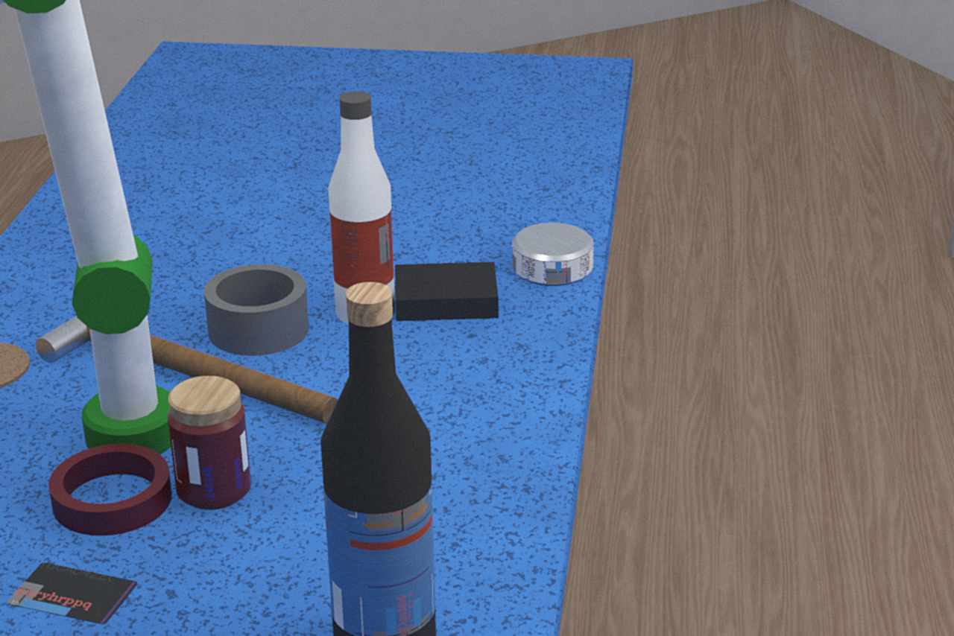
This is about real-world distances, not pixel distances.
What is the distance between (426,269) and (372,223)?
0.120m

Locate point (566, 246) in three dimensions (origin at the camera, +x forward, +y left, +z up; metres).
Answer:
(1.748, -0.093, 0.074)

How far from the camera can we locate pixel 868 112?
13.238ft

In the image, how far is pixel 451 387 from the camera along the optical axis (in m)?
1.577

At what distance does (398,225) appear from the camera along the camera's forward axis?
1.875 m

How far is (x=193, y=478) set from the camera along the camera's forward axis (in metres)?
1.391

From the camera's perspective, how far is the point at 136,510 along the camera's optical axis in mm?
1381

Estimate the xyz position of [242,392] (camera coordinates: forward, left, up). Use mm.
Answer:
(1556, 216, -69)

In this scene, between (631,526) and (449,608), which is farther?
(631,526)

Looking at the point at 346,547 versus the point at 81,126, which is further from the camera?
the point at 81,126

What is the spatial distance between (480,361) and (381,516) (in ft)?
1.572

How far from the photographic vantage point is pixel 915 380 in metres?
2.978

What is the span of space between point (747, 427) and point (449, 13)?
1.827 metres

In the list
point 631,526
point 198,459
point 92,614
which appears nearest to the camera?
point 92,614

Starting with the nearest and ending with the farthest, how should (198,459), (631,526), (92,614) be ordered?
1. (92,614)
2. (198,459)
3. (631,526)

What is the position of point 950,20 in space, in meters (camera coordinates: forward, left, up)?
(4.166, -1.166, 0.733)

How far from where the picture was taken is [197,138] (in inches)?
82.27

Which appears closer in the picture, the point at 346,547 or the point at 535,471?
the point at 346,547

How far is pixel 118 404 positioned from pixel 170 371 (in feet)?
0.486

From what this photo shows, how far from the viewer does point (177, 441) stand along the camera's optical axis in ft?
4.528

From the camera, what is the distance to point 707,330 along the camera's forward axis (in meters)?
3.138

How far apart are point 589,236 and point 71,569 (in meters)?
0.678

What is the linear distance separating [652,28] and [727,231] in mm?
1223
